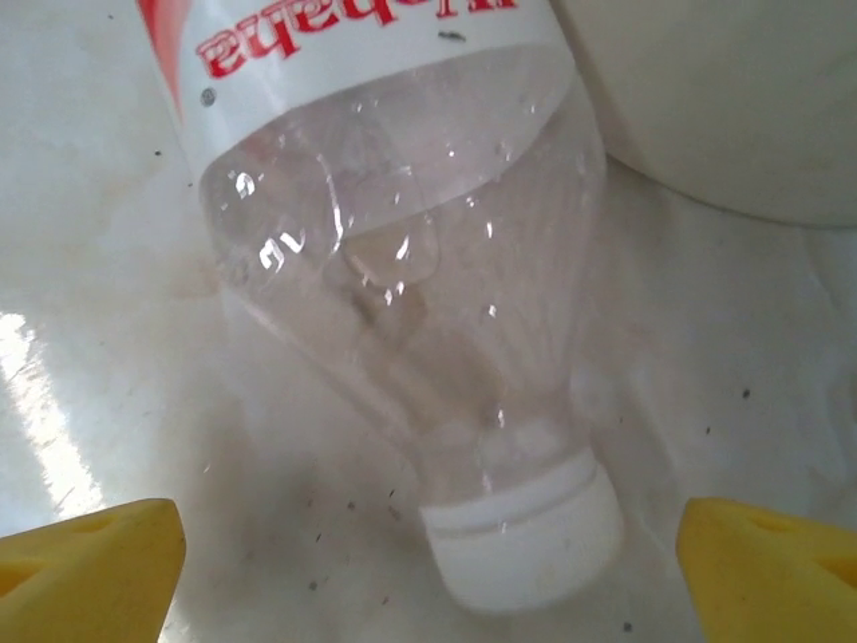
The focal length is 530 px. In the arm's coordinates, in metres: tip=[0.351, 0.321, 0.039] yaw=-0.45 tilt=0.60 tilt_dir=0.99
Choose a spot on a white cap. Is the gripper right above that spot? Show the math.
White cap: pixel (518, 548)
Spot straight below the gripper: (432, 526)
Error right in the image ≈ 0.010 m
Error up in the image ≈ 0.002 m
Image right, in the arm's axes = (cos(yaw), sin(yaw)) = (cos(-0.45), sin(-0.45)) = (0.900, -0.435)
Image up, in the arm's axes = (-sin(yaw), cos(yaw)) = (0.435, 0.900)
Move = error right × image right + error up × image up = 0.010 × (0.900, -0.435) + 0.002 × (0.435, 0.900) = (0.010, -0.003) m
New position = tip + move = (0.351, 0.321) + (0.010, -0.003) = (0.361, 0.318) m
Length of the move = √(0.010² + (-0.003)²) = 0.010 m
Lined up (within 0.02 m)? 0.010 < 0.02, so yes
